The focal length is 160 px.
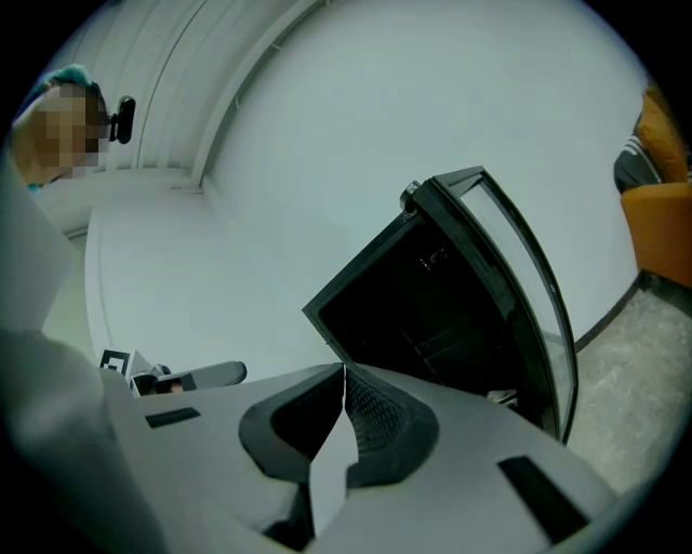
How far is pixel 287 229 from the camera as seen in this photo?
0.89m

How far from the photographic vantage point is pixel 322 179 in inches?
28.78

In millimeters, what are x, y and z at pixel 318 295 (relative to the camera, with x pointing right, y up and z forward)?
(-67, -41, 387)

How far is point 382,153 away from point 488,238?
0.63 metres

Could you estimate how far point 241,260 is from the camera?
1.13 m

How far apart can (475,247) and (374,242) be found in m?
0.17

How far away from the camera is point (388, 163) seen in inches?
23.09

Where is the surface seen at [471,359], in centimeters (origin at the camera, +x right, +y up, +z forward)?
(48.8, -31.4, 50.5)

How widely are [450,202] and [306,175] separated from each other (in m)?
0.81

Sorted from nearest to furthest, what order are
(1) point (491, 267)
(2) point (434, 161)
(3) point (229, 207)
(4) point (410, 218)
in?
1. (1) point (491, 267)
2. (4) point (410, 218)
3. (2) point (434, 161)
4. (3) point (229, 207)

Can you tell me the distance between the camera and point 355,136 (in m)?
0.61

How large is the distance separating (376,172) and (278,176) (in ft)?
1.97

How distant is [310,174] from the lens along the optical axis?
0.75 metres

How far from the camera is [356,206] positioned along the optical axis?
695 mm

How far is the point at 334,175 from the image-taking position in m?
0.70

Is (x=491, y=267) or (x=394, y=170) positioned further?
(x=394, y=170)

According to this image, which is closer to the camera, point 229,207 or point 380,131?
point 380,131
